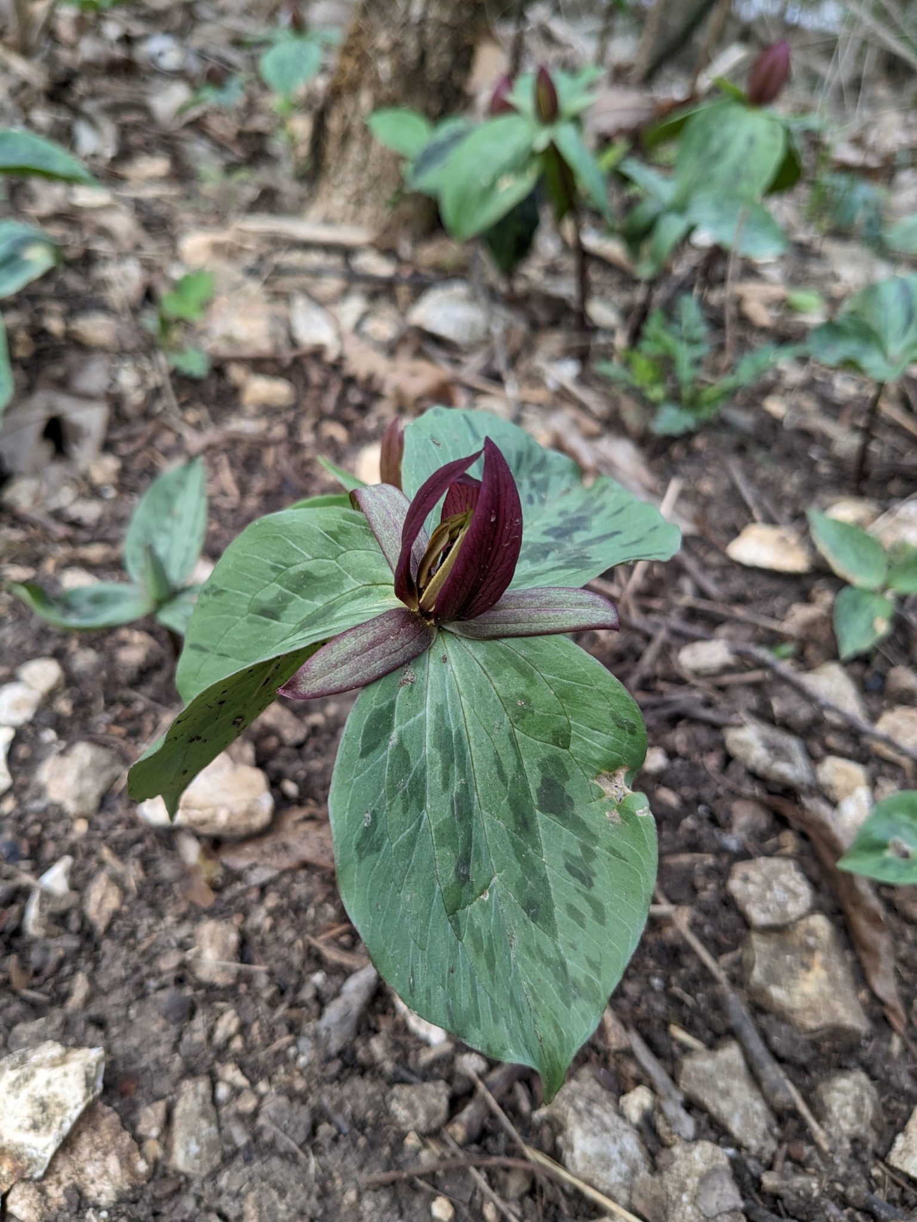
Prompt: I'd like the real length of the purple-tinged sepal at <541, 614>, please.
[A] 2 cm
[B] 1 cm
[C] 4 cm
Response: [C] 4 cm

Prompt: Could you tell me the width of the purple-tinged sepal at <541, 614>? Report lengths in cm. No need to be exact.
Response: 1 cm

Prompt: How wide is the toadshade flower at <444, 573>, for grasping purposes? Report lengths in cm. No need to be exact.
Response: 6 cm

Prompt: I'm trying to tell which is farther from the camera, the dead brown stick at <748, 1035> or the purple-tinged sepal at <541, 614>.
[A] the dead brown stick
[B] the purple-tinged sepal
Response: [A] the dead brown stick

